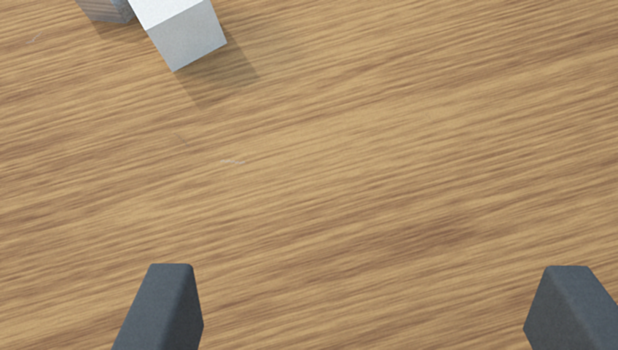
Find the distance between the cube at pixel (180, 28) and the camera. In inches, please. Close to 6.8 in.
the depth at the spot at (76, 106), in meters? I'd say 0.186 m.
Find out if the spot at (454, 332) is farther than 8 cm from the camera yes
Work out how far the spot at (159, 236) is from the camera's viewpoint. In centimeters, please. I'd say 16.2 cm.
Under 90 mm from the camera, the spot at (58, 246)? no
